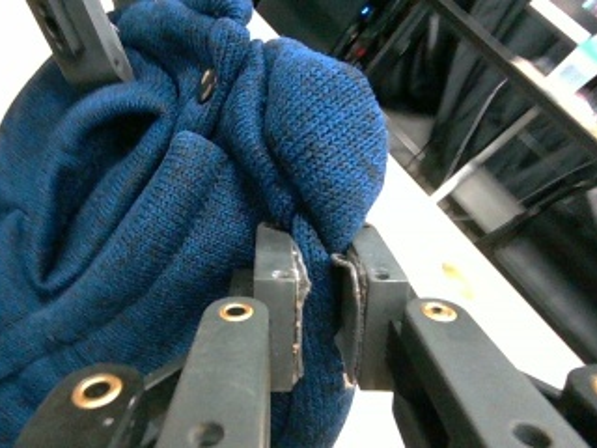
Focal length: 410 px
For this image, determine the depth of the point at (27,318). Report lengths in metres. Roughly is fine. About 0.13 m.
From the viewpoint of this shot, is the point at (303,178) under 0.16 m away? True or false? True.
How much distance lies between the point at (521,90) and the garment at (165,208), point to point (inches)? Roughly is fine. Estimated: 48 in.
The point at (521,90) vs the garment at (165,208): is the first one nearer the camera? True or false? False.
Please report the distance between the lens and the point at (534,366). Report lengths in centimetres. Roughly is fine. Maybe 38 cm.
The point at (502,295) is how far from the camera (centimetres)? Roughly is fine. Depth: 43 cm.
